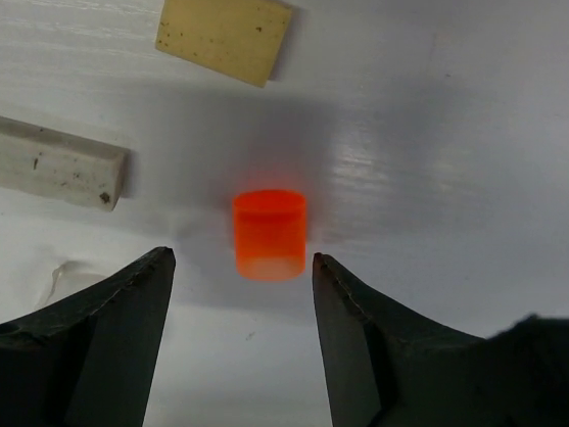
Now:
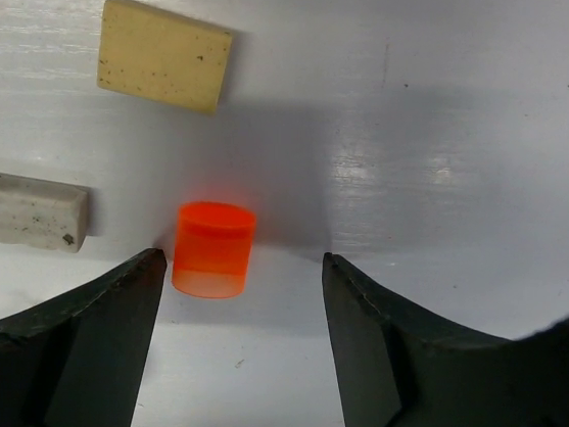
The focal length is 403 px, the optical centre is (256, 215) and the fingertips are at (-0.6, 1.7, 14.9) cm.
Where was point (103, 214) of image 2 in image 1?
[139, 177]
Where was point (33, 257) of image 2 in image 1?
[67, 213]
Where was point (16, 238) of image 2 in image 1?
[54, 192]
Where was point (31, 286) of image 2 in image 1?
[62, 243]
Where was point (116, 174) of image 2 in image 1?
[157, 139]
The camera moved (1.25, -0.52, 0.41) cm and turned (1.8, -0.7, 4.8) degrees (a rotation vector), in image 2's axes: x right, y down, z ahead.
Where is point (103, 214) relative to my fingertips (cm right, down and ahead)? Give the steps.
Match in image 1: (139, 177)
Lens distortion: small
Corrected for the turn = (139, 177) rotated by (-1.8, 0.7, -4.8) degrees = (142, 199)
Parallax in x = 142 - 103 = 39 px
Pixels from centre = 142 - 256 = -114 px
Depth = (focal length * move right - pixels from centre * move ahead) / parallax = (403 * 1.25 - (-114) * 0.41) / 39 = (503.75 - (-46.74)) / 39 = 550.49 / 39 = 14.1 cm
Right of the camera = (x - centre x) * depth / focal length = (103 - 256) * 14.1 / 403 = -5.4 cm
Down from the camera = (y - centre y) * depth / focal length = (214 - 215) * 14.1 / 403 = 0.0 cm
Offset = (right, down, depth) - fingertips = (-5.4, 0.0, 14.1) - (-0.6, 1.7, 14.9) = (-4.8, -1.7, -0.8) cm
Is that point where the fingertips would close? maybe
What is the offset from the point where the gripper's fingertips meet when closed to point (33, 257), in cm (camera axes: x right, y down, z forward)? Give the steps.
Match in image 1: (67, 213)
Lens distortion: small
Corrected for the turn = (67, 213) rotated by (-1.8, 0.7, -4.8) degrees = (74, 241)
Parallax in x = 74 - 33 = 41 px
Pixels from centre = 74 - 256 = -182 px
Depth = (focal length * move right - pixels from centre * move ahead) / parallax = (403 * 1.25 - (-182) * 0.41) / 41 = (503.75 - (-74.62)) / 41 = 578.37 / 41 = 14.1 cm
Right of the camera = (x - centre x) * depth / focal length = (33 - 256) * 14.1 / 403 = -7.8 cm
Down from the camera = (y - centre y) * depth / focal length = (257 - 215) * 14.1 / 403 = 1.5 cm
Offset = (right, down, depth) - fingertips = (-7.8, 1.5, 14.1) - (-0.6, 1.7, 14.9) = (-7.2, -0.2, -0.8) cm
Is that point where the fingertips would close? no
